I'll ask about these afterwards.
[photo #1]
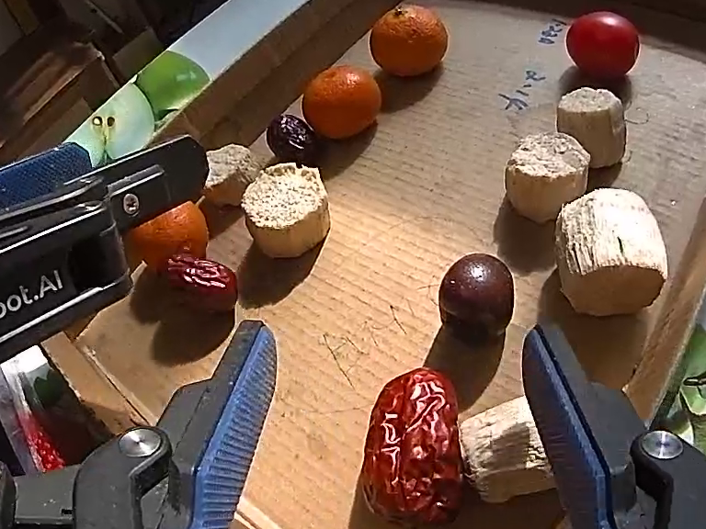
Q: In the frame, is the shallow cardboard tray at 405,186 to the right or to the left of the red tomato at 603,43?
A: left
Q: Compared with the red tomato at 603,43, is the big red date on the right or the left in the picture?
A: left
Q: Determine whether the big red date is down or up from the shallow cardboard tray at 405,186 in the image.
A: down
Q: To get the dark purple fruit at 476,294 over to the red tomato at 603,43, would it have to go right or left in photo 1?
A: right
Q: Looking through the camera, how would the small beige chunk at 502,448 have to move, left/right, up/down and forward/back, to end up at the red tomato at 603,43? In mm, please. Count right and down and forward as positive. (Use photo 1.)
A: (61, -122, 95)
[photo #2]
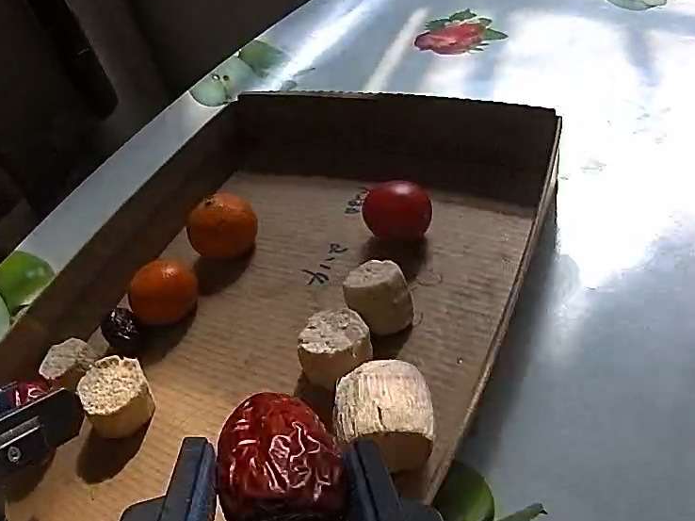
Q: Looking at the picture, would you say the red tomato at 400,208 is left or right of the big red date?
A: right
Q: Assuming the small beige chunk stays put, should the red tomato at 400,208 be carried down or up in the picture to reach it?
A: down
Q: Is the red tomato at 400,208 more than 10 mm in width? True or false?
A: true
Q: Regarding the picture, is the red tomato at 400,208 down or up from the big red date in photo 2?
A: up
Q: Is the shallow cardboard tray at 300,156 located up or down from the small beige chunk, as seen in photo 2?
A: up
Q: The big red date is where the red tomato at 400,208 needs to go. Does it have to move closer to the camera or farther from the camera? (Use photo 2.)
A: closer
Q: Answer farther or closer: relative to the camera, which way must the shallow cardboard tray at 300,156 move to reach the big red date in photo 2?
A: closer
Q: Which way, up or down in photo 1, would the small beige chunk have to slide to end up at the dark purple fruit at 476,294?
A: up
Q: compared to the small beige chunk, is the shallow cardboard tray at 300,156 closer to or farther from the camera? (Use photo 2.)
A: farther
